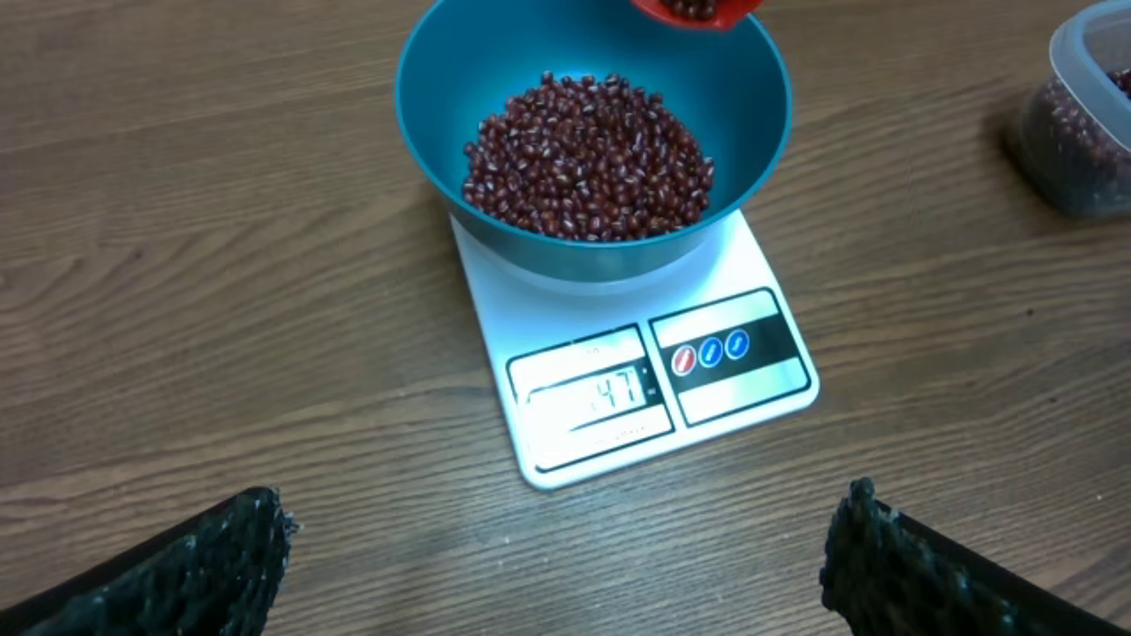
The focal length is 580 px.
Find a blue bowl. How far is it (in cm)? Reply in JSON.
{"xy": [485, 45], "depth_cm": 28.7}
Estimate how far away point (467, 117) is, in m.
0.296
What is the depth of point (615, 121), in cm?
29.9
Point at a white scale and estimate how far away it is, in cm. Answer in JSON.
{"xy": [654, 361], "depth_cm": 28.0}
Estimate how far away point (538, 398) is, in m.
0.270
